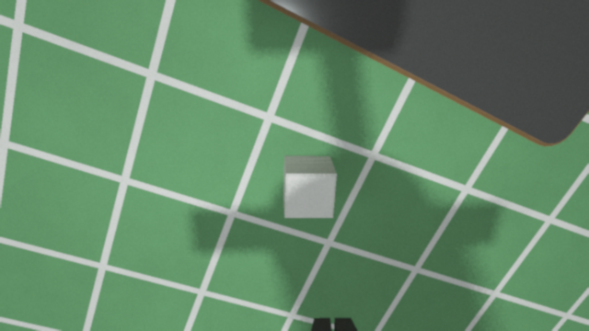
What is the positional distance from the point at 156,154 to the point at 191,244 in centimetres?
4.9

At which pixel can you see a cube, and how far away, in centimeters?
(308,187), 16.1 centimeters

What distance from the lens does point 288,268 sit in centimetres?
20.3

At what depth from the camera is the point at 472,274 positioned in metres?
0.211

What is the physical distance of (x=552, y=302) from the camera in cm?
22.3

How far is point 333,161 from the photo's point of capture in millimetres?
179

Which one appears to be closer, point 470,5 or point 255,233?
point 470,5

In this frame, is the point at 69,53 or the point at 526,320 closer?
the point at 69,53

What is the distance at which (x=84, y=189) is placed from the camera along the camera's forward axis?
178 mm

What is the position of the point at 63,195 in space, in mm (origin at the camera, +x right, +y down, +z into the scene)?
(-107, 14, 178)

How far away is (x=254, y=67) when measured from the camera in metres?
0.160

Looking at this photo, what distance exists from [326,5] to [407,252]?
12.9 centimetres

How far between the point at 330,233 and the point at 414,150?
0.058 meters

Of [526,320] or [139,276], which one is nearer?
[139,276]

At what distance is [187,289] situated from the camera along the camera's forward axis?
0.204 m

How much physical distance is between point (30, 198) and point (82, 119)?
4.8 cm

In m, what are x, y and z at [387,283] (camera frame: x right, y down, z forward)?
(0.051, 0.064, 0.210)

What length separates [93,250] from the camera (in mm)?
191
